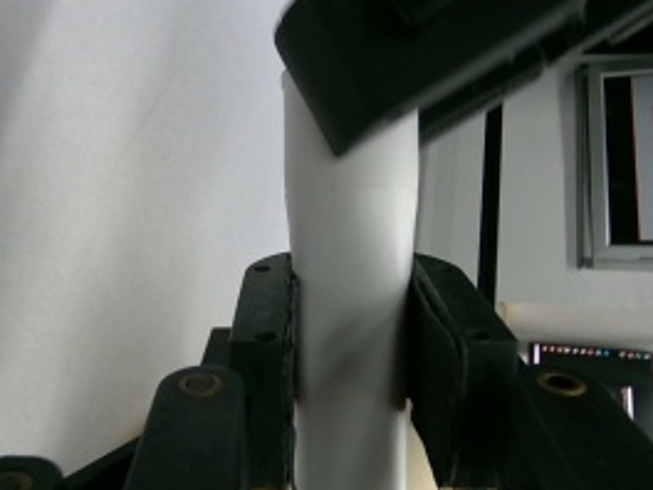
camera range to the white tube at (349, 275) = 3 in
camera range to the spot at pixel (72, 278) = 6 in
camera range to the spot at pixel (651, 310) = 53 in
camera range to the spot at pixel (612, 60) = 61 in
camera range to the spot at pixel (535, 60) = 4 in
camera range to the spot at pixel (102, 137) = 6 in
